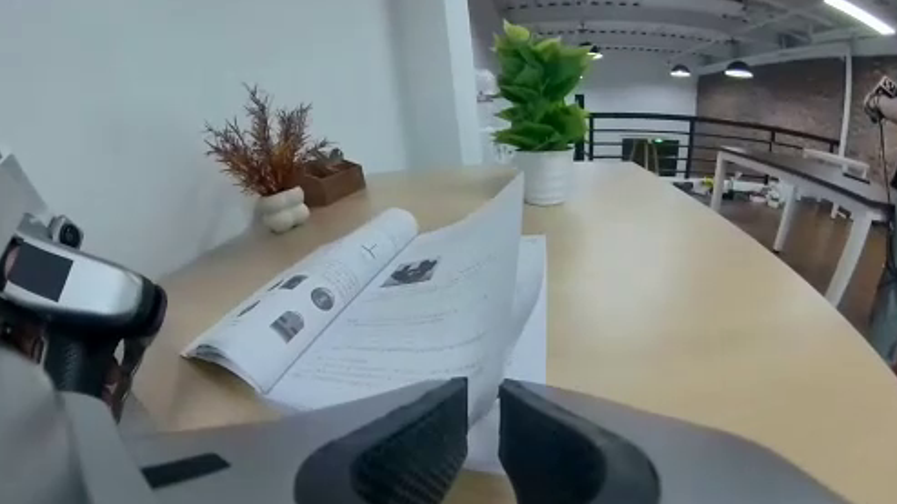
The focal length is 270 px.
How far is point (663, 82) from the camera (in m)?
4.23
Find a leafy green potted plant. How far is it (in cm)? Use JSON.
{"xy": [537, 79], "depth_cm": 36.1}
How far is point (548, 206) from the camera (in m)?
0.46
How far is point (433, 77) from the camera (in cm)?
129.3
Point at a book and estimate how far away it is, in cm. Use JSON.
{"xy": [392, 304], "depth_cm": 22.7}
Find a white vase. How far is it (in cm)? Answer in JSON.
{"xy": [546, 170], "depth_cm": 43.6}
